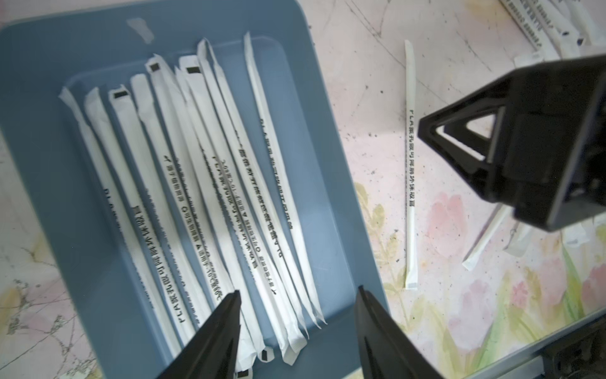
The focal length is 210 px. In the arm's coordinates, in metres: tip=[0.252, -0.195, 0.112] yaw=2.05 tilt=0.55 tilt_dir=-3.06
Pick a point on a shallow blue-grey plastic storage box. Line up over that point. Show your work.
Shallow blue-grey plastic storage box: at (80, 51)
Where the gripper would land: (276, 253)
Offset right in the image ≈ -0.128 m
Offset up in the image ≈ 0.132 m
Image right, in the arm's axes = (cos(yaw), sin(yaw)) = (cos(2.05), sin(2.05)) = (-0.461, 0.887)
Image up, in the arm's axes = (-sin(yaw), cos(yaw)) = (-0.887, -0.461)
Move = offset right · image right + offset up · image up = -0.128 · (-0.461, 0.887) + 0.132 · (-0.887, -0.461) = (-0.058, -0.174) m
Goal = tip + move = (0.252, -0.195) + (-0.058, -0.174) = (0.194, -0.369) m
Length of the move = √((-0.058)² + (-0.174)²) = 0.183 m
Already lined up (within 0.02 m)? 0.183 ≥ 0.02, so no
